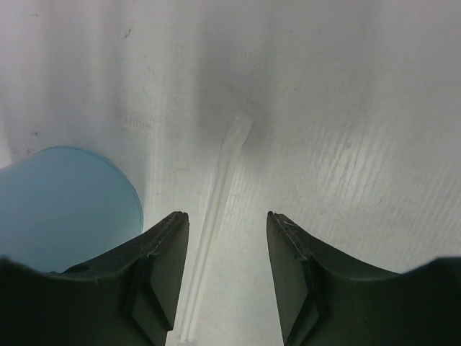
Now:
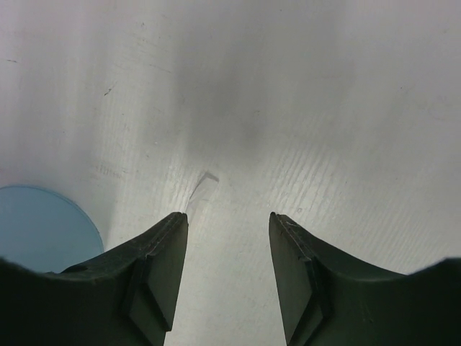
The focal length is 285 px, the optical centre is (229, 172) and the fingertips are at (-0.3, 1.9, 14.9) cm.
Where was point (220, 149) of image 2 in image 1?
[251, 82]
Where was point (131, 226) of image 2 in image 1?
[166, 180]
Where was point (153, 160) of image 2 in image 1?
[181, 104]
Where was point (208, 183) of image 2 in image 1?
[241, 123]
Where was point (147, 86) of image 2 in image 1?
[167, 19]
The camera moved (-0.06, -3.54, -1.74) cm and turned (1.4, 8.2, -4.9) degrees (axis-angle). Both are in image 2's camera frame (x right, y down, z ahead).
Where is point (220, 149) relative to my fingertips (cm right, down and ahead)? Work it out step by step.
Match in image 1: (251, 82)
Lens distortion: small
With the camera's turn undone = (251, 82) rotated by (-1.4, -8.2, 4.9) degrees = (217, 90)
Parallax in y = 90 - 149 = -59 px
Pixels from centre = 90 - 172 = -82 px
Depth = (focal length * move down - pixels from centre * move ahead) / parallax = (285 * (-3.54) - (-82) * (-1.74)) / (-59) = (-1008.9 - 142.68) / (-59) = -1151.58 / (-59) = 19.5 cm
Right of the camera = (x - centre x) * depth / focal length = (220 - 229) * 19.5 / 285 = -0.6 cm
Down from the camera = (y - centre y) * depth / focal length = (149 - 172) * 19.5 / 285 = -1.6 cm
Offset = (right, down, depth) - fingertips = (-0.6, -1.6, 19.5) - (-0.3, 1.9, 14.9) = (-0.3, -3.5, 4.6) cm
If I closed now, would that point be between the fingertips? no
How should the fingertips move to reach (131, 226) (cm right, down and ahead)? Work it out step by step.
Match in image 1: (166, 180)
Lens distortion: small
With the camera's turn undone = (166, 180) rotated by (-1.4, -8.2, 4.9) degrees = (121, 180)
Parallax in y = 180 - 226 = -46 px
Pixels from centre = 180 - 172 = 8 px
Depth = (focal length * move down - pixels from centre * move ahead) / parallax = (285 * (-3.54) - 8 * (-1.74)) / (-46) = (-1008.9 - (-13.92)) / (-46) = -994.98 / (-46) = 21.6 cm
Right of the camera = (x - centre x) * depth / focal length = (131 - 229) * 21.6 / 285 = -7.4 cm
Down from the camera = (y - centre y) * depth / focal length = (226 - 172) * 21.6 / 285 = 4.1 cm
Offset = (right, down, depth) - fingertips = (-7.4, 4.1, 21.6) - (-0.3, 1.9, 14.9) = (-7.1, 2.2, 6.7) cm
If I closed now, would that point be between the fingertips? no
